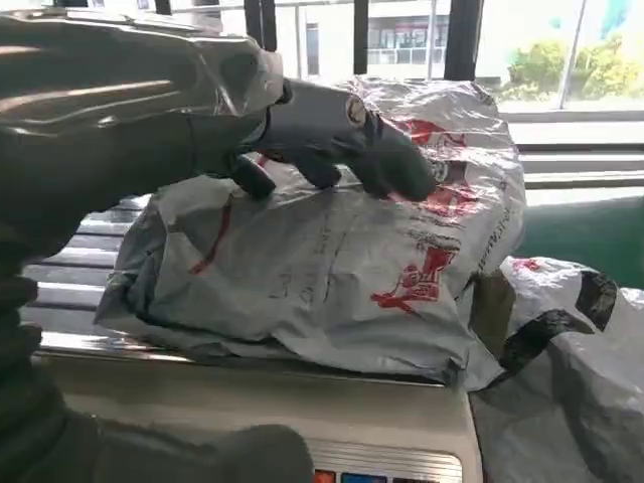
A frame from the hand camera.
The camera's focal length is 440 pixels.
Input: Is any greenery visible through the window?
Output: Yes, there is some greenery outside on the right.
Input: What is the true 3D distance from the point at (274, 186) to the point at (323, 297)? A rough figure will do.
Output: 2 inches
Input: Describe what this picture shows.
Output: A dark robotic hand reaches across crumpled silvery-white plastic packages with red markings, near a beige panel and bright windows.
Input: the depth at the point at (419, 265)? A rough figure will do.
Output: 6 inches
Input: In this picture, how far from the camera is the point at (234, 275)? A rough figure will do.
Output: 7 inches
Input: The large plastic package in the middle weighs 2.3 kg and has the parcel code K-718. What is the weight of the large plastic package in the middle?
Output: 2.3 kg
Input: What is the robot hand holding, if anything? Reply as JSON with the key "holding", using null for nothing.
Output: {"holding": null}
